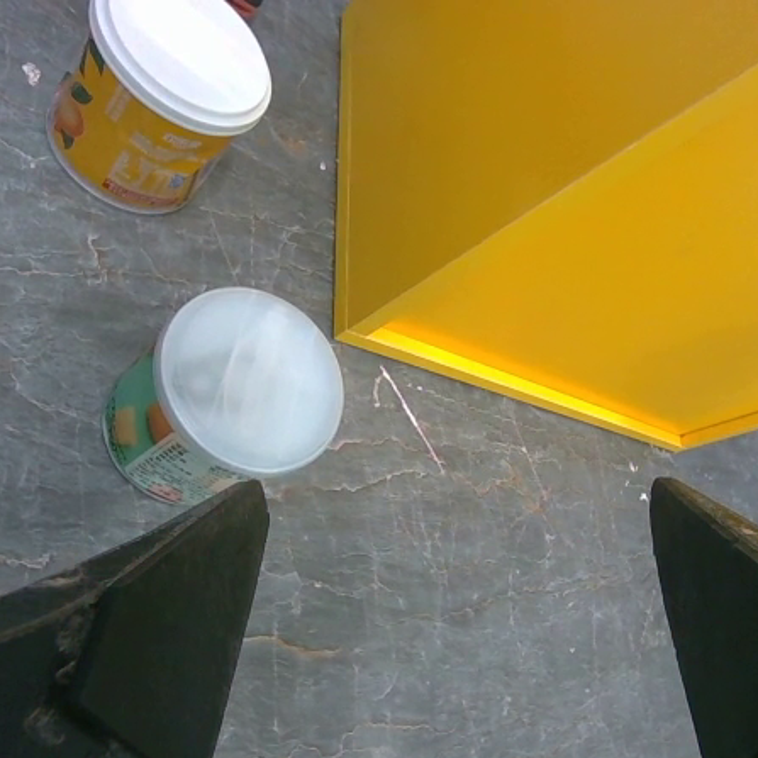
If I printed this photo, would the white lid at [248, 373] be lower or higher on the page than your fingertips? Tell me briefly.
In the photo, the white lid at [248, 373] appears higher than the fingertips.

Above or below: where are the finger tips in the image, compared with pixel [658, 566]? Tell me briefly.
In the image, the finger tips are above pixel [658, 566].

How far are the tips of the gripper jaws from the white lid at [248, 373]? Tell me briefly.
Estimated at 10.8 cm.

